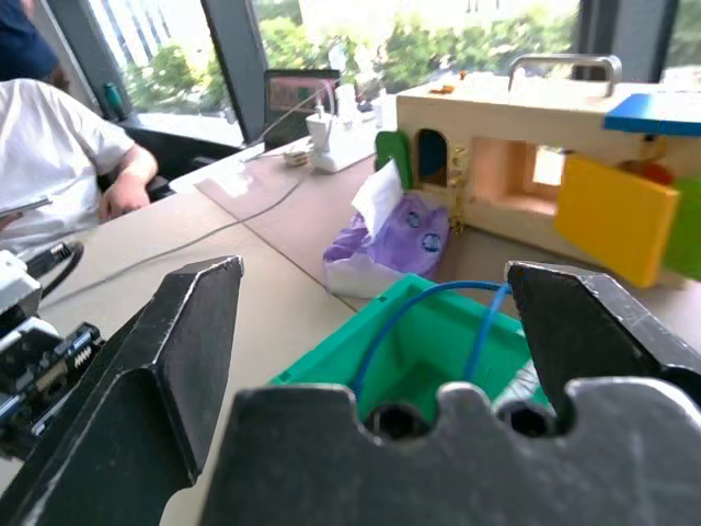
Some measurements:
Input: Work out how far the bin @ x=329, y=367 is from the camera's viewpoint. Report lengths in inches.
Output: 10.6
Input: Work out how far the spot at pixel x=663, y=195 is from the camera's viewpoint. Report lengths in inches.
Output: 11.1
Input: Tell me how far into the scene the seated person @ x=54, y=143 sits, measured from the camera. Report lengths in inches.
Output: 38.5
Input: Compare the spot at pixel x=144, y=242 with the spot at pixel x=458, y=306: which one is closer to the camera?
Output: spot at pixel x=458, y=306
Input: I need to know which is nearer the camera, the spot at pixel x=190, y=319 or the spot at pixel x=496, y=196.
Output: spot at pixel x=190, y=319
Input: Measured from the camera, is the spot at pixel x=134, y=225 farther than the spot at pixel x=229, y=335? True or false?
Output: True.
